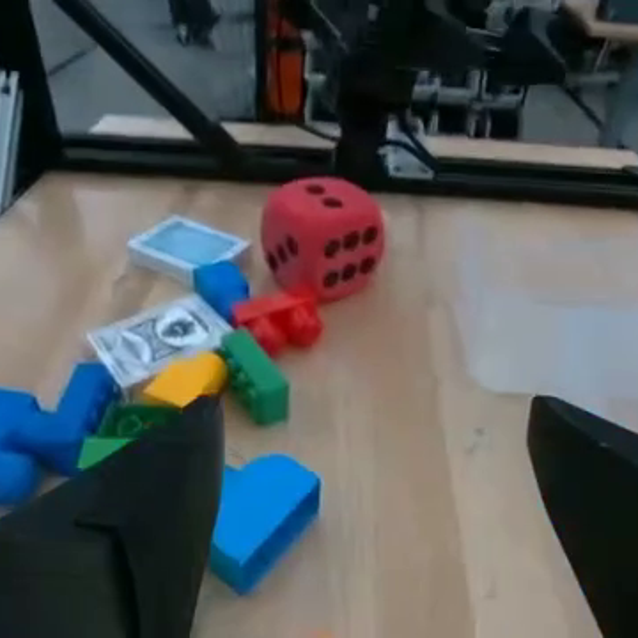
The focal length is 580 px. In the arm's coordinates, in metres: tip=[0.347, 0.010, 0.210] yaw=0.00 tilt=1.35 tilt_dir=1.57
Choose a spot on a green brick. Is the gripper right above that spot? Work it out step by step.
Green brick: pixel (259, 383)
Spot straight below the gripper: below the picture
Gap right in the picture ≈ -0.050 m
Gap up in the picture ≈ 0.203 m
Picture right, in the arm's axes = (cos(yaw), sin(yaw)) = (cos(0.00), sin(0.00)) = (1.000, 0.000)
Picture up, in the arm's axes = (-sin(yaw), cos(yaw)) = (0.000, 1.000)
Move = gap right × picture right + gap up × picture up = -0.050 × (1.000, 0.000) + 0.203 × (0.000, 1.000) = (-0.050, 0.203) m
Goal = tip + move = (0.347, 0.010) + (-0.050, 0.203) = (0.297, 0.213) m
Distance to move = √((-0.050)² + 0.203²) = 0.209 m
Lined up (within 0.02 m)? 0.209 ≥ 0.02, so no
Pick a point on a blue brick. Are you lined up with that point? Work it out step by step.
Blue brick: pixel (220, 280)
Spot straight below the gripper: below the picture
Gap right in the picture ≈ -0.091 m
Gap up in the picture ≈ 0.312 m
Picture right, in the arm's axes = (cos(yaw), sin(yaw)) = (cos(0.00), sin(0.00)) = (1.000, 0.000)
Picture up, in the arm's axes = (-sin(yaw), cos(yaw)) = (0.000, 1.000)
Move = gap right × picture right + gap up × picture up = -0.091 × (1.000, 0.000) + 0.312 × (0.000, 1.000) = (-0.091, 0.312) m
Goal = tip + move = (0.347, 0.010) + (-0.091, 0.312) = (0.256, 0.322) m
Distance to move = √((-0.091)² + 0.312²) = 0.325 m
Lined up (within 0.02 m)? 0.325 ≥ 0.02, so no
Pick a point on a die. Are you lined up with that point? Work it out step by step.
Die: pixel (321, 218)
Spot straight below the gripper: below the picture
Gap right in the picture ≈ -0.013 m
Gap up in the picture ≈ 0.328 m
Picture right, in the arm's axes = (cos(yaw), sin(yaw)) = (cos(0.00), sin(0.00)) = (1.000, 0.000)
Picture up, in the arm's axes = (-sin(yaw), cos(yaw)) = (0.000, 1.000)
Move = gap right × picture right + gap up × picture up = -0.013 × (1.000, 0.000) + 0.328 × (0.000, 1.000) = (-0.013, 0.328) m
Goal = tip + move = (0.347, 0.010) + (-0.013, 0.328) = (0.334, 0.338) m
Distance to move = √((-0.013)² + 0.328²) = 0.328 m
Lined up (within 0.02 m)? 0.328 ≥ 0.02, so no
